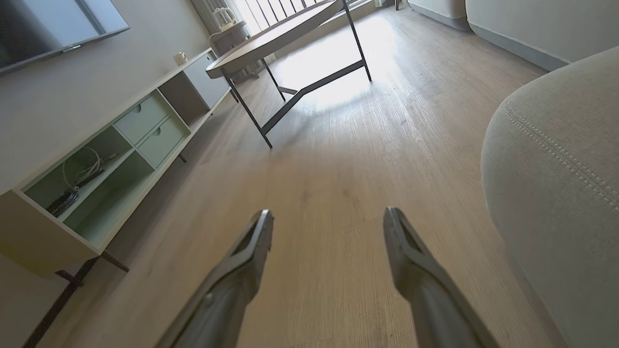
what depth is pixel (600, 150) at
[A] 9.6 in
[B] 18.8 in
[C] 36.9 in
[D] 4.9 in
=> [A]
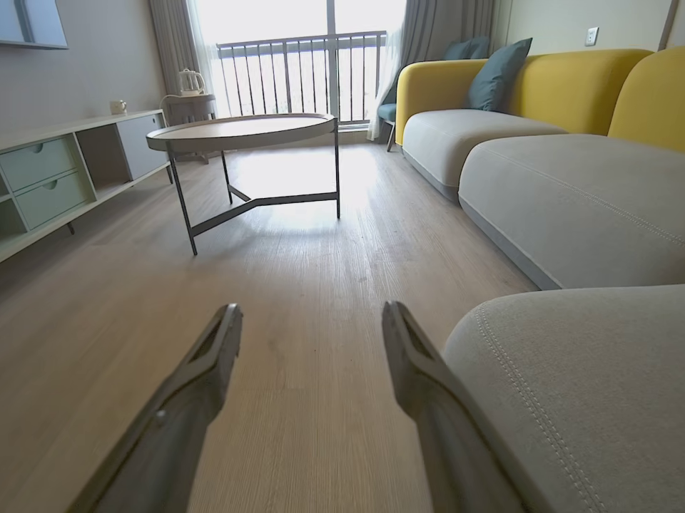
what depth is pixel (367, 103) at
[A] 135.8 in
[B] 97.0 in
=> [A]
